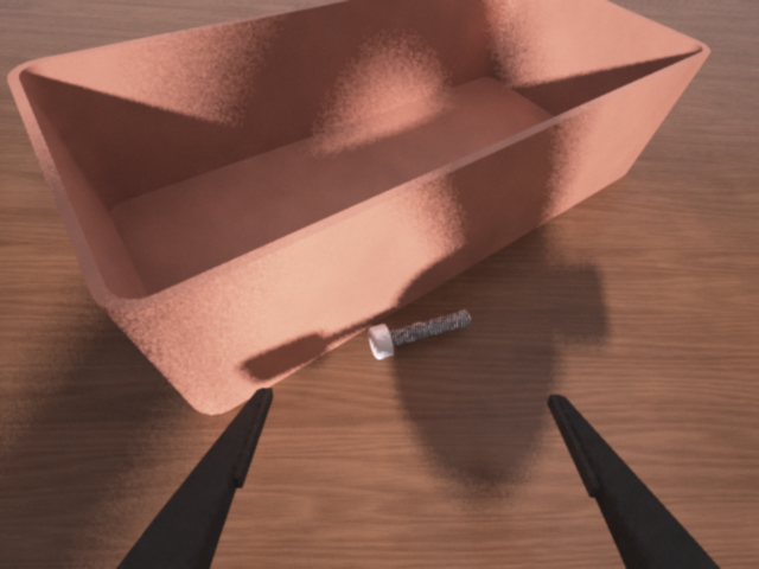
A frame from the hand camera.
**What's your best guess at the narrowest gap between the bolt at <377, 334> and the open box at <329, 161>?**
0.5 cm

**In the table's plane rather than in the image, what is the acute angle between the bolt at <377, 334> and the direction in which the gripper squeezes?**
21°

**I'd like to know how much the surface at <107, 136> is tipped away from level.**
90°

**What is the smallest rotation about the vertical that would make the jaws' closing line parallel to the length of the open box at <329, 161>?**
37°

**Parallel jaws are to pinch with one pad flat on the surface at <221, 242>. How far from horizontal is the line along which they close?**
90°

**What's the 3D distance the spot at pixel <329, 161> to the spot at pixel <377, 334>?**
14.0 cm

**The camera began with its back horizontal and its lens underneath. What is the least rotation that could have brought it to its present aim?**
36°

